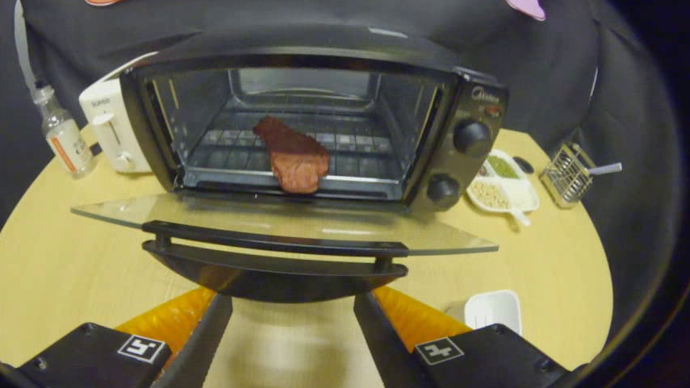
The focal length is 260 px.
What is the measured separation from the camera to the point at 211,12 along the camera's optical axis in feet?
1.09

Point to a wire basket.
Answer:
(568, 173)

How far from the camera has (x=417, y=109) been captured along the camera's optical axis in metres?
0.23

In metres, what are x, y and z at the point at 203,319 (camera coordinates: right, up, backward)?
(-0.060, -0.067, -0.092)

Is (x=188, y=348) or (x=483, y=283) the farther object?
(x=483, y=283)

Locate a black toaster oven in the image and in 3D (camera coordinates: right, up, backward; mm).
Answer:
(469, 108), at (105, 76, -183)

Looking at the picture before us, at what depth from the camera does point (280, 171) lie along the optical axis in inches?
9.36

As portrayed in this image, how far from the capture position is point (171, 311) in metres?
0.09

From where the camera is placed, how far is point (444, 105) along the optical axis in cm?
18.9

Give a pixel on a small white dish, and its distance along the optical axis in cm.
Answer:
(493, 309), 21.0 cm

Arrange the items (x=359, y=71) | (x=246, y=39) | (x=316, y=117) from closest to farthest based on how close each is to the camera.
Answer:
(x=359, y=71) < (x=246, y=39) < (x=316, y=117)

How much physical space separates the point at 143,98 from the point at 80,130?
1.801ft

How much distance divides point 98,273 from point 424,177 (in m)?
0.37

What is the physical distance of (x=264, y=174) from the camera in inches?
10.47

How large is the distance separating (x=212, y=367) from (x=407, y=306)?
0.558ft

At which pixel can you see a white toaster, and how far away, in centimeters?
(110, 123), 20.9 centimeters

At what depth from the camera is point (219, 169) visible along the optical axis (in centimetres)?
25.5

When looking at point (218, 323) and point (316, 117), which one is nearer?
point (218, 323)

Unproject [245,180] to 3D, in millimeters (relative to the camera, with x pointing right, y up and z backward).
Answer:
(-104, 16, -260)

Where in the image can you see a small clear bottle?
[64,135]

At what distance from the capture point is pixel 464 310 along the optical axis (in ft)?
0.60

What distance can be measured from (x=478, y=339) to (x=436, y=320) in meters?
0.03
